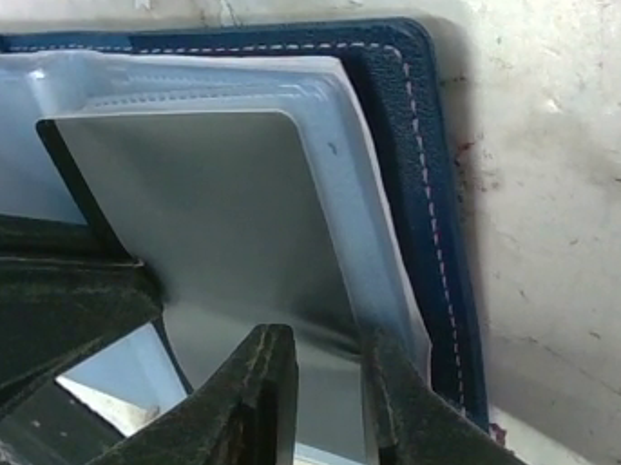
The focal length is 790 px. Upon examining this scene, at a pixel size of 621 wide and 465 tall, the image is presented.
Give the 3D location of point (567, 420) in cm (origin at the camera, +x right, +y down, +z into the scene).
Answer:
(4.5, 3.3, 13.5)

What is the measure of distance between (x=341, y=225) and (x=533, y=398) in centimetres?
4.6

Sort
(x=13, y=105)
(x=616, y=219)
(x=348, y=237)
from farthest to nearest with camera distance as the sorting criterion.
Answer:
(x=13, y=105) → (x=348, y=237) → (x=616, y=219)

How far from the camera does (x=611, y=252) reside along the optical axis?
0.378ft

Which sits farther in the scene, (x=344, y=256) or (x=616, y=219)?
(x=344, y=256)

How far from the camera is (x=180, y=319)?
172 millimetres

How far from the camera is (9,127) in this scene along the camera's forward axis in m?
0.177

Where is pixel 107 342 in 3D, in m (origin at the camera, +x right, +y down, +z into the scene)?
(-0.042, 0.023, 0.167)

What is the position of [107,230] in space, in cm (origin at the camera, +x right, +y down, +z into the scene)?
(-4.2, 0.0, 16.6)

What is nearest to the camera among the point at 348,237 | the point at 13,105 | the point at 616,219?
the point at 616,219

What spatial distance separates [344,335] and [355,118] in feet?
0.149

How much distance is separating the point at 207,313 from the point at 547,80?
8.8cm

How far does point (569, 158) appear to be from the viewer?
113mm

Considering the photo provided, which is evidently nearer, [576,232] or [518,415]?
[576,232]

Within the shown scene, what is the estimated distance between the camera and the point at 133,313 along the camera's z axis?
0.166 meters

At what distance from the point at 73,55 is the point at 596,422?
0.120m

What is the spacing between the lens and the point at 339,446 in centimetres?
16.8

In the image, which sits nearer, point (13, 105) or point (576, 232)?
point (576, 232)

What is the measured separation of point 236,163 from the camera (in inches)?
5.42

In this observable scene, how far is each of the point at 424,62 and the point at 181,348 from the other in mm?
93

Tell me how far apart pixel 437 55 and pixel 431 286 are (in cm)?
3.9

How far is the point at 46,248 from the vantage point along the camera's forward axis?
0.528 ft

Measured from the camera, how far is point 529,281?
0.127 meters
